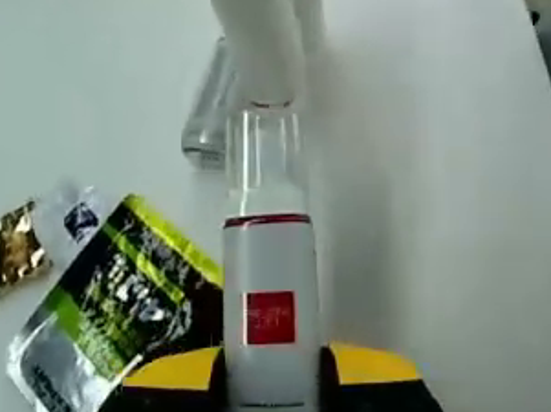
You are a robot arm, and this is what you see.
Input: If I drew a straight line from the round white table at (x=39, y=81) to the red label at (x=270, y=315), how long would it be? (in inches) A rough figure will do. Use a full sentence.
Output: The estimated distance from the red label at (x=270, y=315) to the round white table at (x=39, y=81) is 13 in.
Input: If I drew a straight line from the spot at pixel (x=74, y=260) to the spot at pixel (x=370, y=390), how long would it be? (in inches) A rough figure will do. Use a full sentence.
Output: The estimated distance from the spot at pixel (x=370, y=390) to the spot at pixel (x=74, y=260) is 8 in.
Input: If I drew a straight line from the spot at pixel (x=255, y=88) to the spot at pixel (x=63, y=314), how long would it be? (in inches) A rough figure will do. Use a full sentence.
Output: The estimated distance from the spot at pixel (x=63, y=314) to the spot at pixel (x=255, y=88) is 7 in.
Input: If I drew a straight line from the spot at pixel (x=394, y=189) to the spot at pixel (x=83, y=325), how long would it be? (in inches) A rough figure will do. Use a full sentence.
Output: The estimated distance from the spot at pixel (x=83, y=325) to the spot at pixel (x=394, y=189) is 8 in.
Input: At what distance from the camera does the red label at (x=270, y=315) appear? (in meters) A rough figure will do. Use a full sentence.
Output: The red label at (x=270, y=315) lies at roughly 0.10 m from the camera.
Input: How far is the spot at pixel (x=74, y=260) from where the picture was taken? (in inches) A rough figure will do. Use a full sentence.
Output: From the viewpoint of this photo, the spot at pixel (x=74, y=260) is 9 in away.
